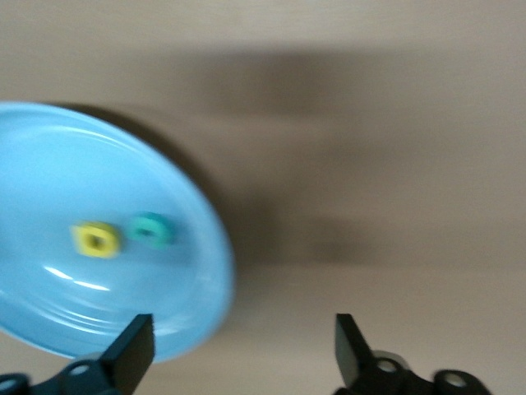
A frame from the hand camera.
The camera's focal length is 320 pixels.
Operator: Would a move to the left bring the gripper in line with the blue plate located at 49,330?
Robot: yes
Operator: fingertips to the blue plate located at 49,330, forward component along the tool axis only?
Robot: 7 cm
